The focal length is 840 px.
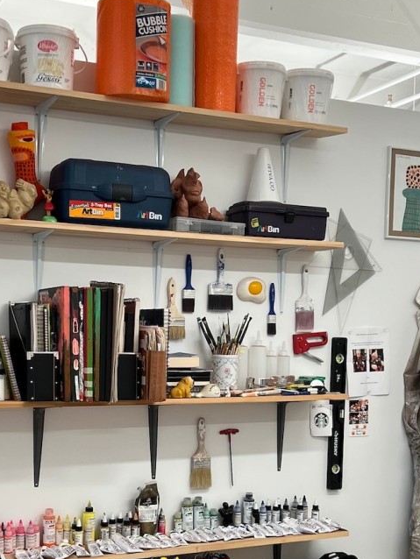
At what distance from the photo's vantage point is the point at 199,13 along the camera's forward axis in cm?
333

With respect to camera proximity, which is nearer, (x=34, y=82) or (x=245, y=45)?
(x=34, y=82)

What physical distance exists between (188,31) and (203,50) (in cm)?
9

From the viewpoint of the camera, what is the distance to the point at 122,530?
3135 millimetres

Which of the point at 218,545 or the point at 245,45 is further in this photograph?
the point at 245,45

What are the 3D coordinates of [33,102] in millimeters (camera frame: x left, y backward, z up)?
(637, -3112, 628)

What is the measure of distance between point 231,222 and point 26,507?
4.51 ft

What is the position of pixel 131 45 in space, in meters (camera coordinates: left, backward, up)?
(0.28, -3.07, 0.81)

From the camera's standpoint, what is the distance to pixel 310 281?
368cm

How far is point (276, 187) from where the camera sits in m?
3.59

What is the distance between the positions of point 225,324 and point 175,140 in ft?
2.50

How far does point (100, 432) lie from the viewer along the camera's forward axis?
3213 mm

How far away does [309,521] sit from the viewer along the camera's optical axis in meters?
3.44

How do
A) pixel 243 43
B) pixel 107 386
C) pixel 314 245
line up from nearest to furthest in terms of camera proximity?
pixel 107 386, pixel 314 245, pixel 243 43

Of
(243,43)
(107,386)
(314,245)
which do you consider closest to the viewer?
(107,386)

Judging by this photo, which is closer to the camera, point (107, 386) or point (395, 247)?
point (107, 386)

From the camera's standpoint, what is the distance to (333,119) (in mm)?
3819

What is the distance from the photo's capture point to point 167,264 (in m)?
3.38

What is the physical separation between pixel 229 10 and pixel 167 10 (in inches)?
11.1

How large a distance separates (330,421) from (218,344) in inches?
26.8

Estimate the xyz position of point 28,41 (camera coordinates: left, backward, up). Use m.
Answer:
(0.63, -3.01, 0.81)

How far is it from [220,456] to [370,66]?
455 centimetres

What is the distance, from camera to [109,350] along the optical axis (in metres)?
2.92
